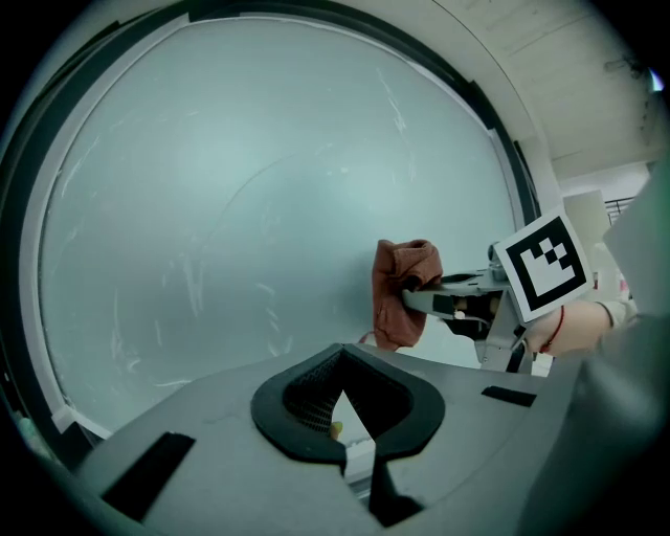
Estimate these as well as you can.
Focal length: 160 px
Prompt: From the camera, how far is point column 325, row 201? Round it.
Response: Approx. 0.20m

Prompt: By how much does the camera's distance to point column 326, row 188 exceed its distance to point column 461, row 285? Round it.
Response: Approx. 0.07m

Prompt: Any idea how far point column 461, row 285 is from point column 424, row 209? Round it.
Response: Approx. 0.19m

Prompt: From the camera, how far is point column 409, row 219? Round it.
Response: Approx. 0.25m

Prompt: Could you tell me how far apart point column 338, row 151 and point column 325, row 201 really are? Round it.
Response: Approx. 0.09m

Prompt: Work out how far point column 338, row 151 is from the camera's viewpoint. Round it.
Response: Approx. 0.21m

